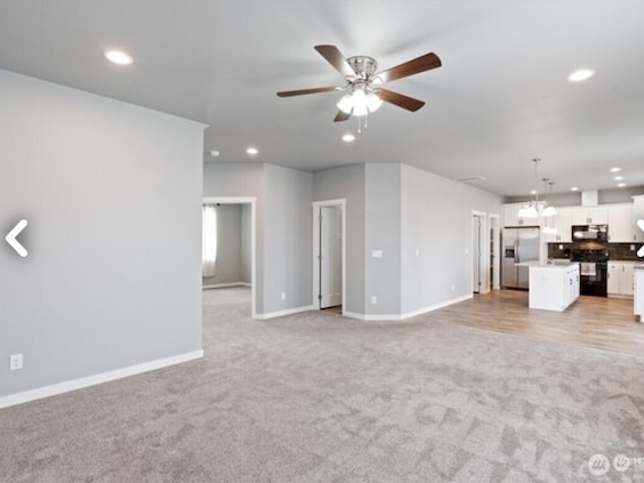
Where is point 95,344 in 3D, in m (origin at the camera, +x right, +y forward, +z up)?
(-2.10, 3.41, -0.95)

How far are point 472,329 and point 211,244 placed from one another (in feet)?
23.9

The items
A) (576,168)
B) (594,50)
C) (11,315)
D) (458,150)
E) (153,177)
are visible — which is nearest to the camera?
(594,50)

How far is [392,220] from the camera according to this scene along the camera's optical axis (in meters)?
6.15

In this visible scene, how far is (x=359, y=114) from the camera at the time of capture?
2.58 m

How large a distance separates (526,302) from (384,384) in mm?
5797

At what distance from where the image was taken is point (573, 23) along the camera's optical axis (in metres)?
2.20

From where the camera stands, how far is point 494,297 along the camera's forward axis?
8.36 meters

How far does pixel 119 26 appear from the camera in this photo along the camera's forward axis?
7.69 feet

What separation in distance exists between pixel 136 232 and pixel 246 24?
2343 millimetres

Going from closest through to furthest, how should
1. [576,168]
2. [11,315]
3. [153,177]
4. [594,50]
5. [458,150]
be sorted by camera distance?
[594,50]
[11,315]
[153,177]
[458,150]
[576,168]

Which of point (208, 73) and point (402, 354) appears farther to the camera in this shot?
point (402, 354)

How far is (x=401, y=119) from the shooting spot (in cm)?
398

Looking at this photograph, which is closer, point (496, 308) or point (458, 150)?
point (458, 150)

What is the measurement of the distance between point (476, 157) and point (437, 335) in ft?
9.29

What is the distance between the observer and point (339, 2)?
2.07 metres

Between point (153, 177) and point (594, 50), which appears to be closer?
point (594, 50)

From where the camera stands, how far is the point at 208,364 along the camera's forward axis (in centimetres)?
393

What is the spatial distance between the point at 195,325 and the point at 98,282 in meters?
1.12

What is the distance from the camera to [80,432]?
102 inches

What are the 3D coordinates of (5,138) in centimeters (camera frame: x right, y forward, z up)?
(-256, 300, 83)

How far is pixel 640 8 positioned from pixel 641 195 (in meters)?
7.93

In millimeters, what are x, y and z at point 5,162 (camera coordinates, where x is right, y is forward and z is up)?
(-2555, 2994, 636)
